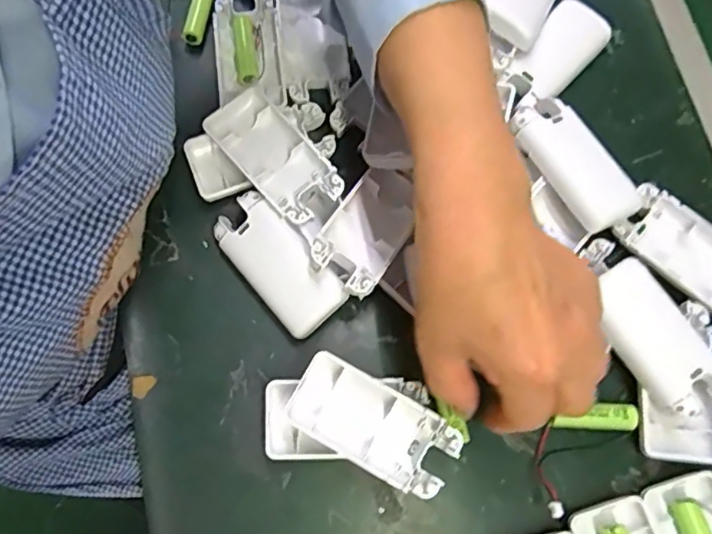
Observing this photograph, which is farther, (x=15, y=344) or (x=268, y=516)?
(x=268, y=516)

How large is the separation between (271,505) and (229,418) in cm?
5.7

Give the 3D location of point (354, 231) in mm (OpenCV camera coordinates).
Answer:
(-2, -22, 366)

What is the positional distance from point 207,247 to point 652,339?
0.910 ft

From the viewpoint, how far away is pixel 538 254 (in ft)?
0.902

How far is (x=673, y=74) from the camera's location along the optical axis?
0.439 meters

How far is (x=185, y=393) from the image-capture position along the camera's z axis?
343 mm

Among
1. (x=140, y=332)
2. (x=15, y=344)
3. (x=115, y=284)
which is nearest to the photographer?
(x=15, y=344)

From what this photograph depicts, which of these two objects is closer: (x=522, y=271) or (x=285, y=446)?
(x=522, y=271)

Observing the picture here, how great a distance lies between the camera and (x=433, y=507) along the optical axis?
0.336 m

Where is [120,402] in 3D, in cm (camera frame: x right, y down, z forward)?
(-17.8, 10.3, 41.5)

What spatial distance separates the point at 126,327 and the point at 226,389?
7.6 centimetres

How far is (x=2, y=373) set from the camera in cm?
26.4

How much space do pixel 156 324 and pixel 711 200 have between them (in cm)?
37.3

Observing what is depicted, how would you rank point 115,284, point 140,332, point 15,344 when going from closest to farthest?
point 15,344
point 115,284
point 140,332

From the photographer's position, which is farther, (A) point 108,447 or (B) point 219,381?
(A) point 108,447

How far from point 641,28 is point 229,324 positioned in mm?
364

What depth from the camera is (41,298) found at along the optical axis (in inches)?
10.48

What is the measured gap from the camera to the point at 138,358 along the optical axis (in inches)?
13.62

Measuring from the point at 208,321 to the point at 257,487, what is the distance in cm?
10.6

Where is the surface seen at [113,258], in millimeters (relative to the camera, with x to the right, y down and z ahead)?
(-131, -4, 300)

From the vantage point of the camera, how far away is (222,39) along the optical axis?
1.363 ft

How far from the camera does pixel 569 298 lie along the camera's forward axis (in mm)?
278
